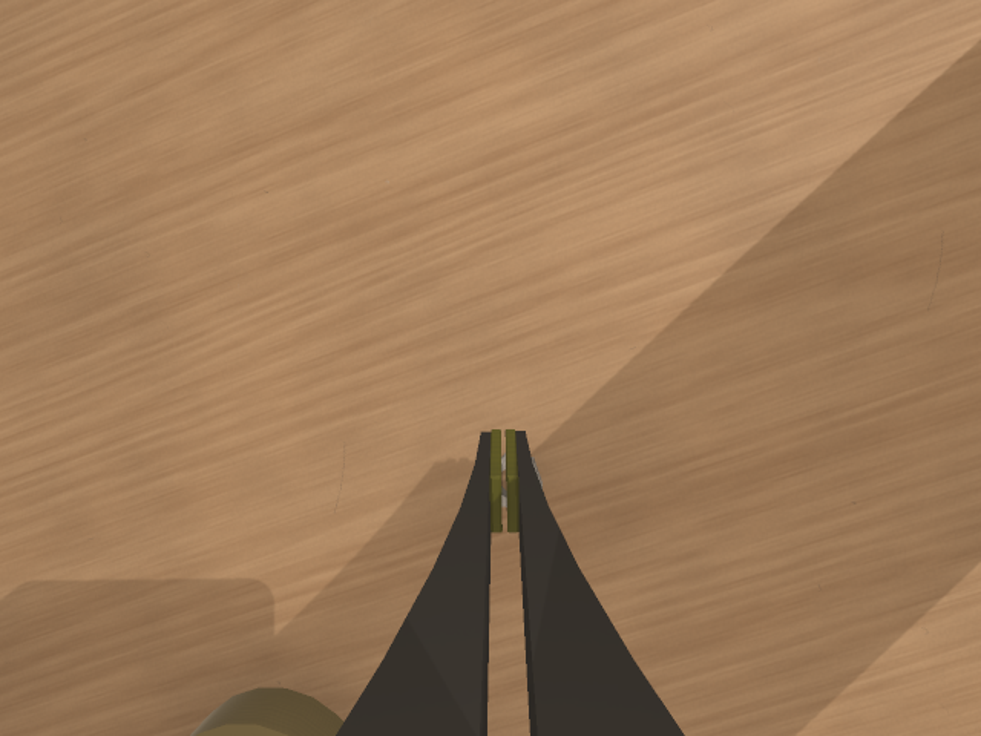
Question: What direction, left or right, puts the gripper in line with the point at (397,29)?
Answer: Left

Question: 2 cm forward along the gripper axis — would that still leave it short of the point at (403,11)?
Answer: Yes

Question: Give the along-axis distance from the fingertip plane to the point at (477,391).
Answer: 2.3 cm

